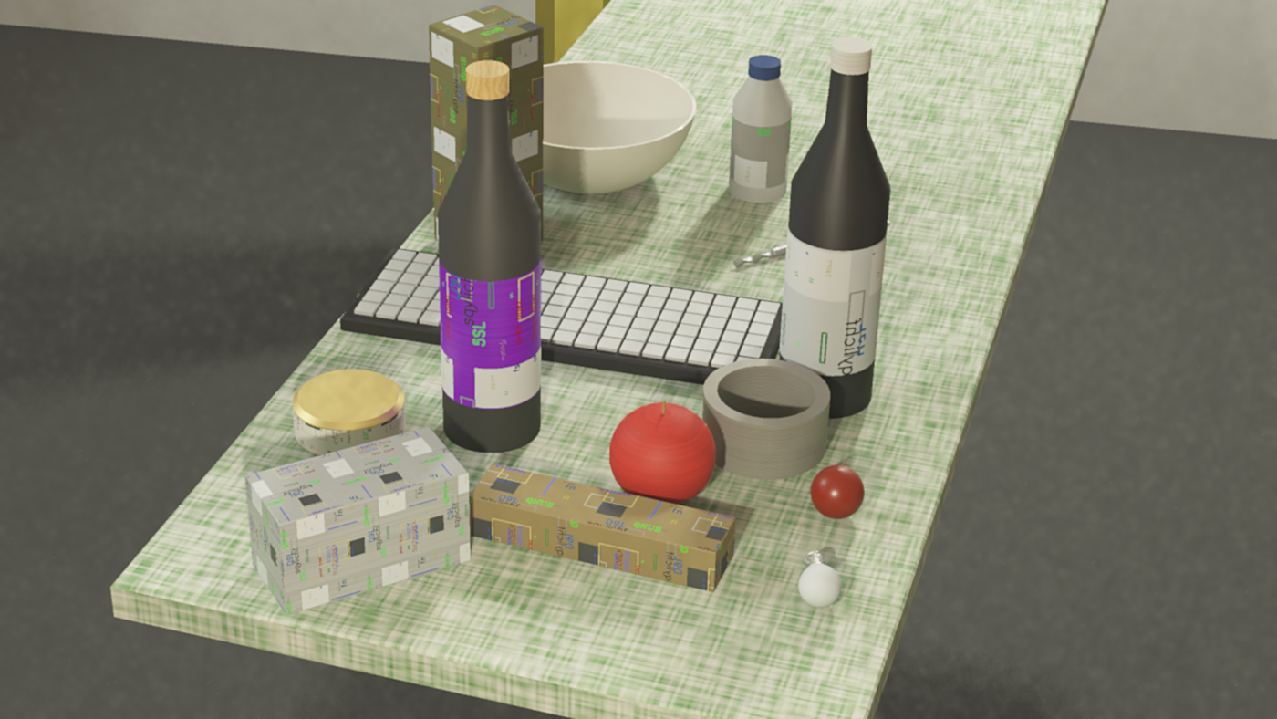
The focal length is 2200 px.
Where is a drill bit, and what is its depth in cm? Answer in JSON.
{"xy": [759, 256], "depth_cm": 194.6}
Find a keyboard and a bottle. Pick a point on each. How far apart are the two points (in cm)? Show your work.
Keyboard: pixel (586, 320), depth ≈ 182.0 cm
Bottle: pixel (490, 282), depth ≈ 160.0 cm
Gap in the image plane ≈ 7.0 cm
Depth gap = 182.0 - 160.0 = 22.0 cm
Distance = √(gap in the image plane² + depth gap²) = √(7.0² + 22.0²) = 23.1 cm
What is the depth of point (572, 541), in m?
1.55
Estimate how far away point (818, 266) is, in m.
1.66
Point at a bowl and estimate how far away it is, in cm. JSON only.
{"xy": [610, 119], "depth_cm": 214.1}
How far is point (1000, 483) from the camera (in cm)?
315.1
